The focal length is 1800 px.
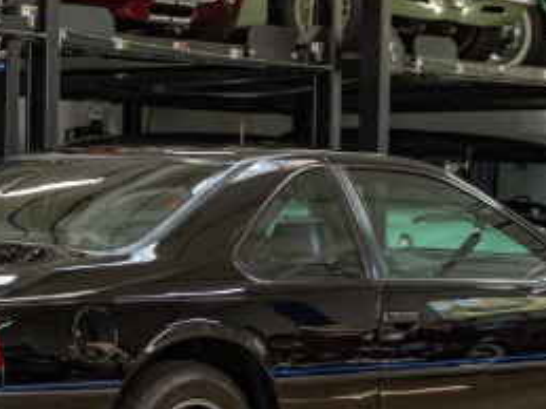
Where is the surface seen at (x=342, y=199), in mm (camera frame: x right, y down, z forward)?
(232, -17, 6047)

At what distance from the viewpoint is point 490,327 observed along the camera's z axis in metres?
6.25

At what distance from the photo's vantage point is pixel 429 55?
1107cm

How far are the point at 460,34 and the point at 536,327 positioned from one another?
18.6 feet

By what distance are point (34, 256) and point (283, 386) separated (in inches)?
34.7

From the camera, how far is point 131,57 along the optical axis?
986 centimetres

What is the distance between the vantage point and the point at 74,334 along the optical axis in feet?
16.6

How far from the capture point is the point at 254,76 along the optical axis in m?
11.5

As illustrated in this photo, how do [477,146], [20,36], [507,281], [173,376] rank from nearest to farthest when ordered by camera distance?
1. [173,376]
2. [507,281]
3. [20,36]
4. [477,146]

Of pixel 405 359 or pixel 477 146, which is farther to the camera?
pixel 477 146

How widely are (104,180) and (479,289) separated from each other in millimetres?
1364

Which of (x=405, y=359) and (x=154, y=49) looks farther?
(x=154, y=49)

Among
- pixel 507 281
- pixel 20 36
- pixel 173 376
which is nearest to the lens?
pixel 173 376

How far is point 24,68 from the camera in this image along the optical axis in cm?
956

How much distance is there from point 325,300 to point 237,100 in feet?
30.9

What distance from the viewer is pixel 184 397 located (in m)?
5.29

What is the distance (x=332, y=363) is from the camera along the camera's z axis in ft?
18.7

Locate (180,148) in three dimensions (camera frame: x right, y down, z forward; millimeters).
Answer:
(-319, -192, 6212)

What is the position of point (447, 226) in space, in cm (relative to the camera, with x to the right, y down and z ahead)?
(62, 8, 641)

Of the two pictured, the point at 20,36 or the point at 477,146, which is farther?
the point at 477,146

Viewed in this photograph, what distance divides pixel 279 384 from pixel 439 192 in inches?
50.0

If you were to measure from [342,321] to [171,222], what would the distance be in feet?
2.14

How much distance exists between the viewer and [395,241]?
6130 mm
